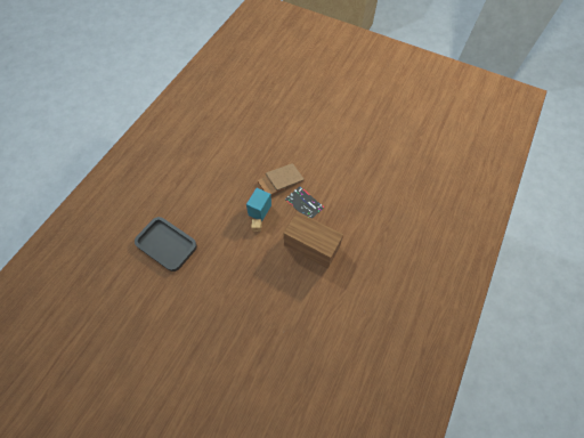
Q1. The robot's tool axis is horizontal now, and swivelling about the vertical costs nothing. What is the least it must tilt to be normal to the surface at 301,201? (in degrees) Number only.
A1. 90

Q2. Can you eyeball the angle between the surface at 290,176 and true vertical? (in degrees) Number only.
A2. 78

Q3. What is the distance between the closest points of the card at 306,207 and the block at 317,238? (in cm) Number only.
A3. 2.5

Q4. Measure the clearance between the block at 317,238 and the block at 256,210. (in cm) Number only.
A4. 7.7

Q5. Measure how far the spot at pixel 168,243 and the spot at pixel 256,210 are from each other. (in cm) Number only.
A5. 22.0

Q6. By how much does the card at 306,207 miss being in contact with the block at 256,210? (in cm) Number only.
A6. 3.7

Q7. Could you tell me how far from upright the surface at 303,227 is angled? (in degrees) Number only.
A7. 90

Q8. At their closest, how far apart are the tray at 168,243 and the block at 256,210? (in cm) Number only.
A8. 13.9

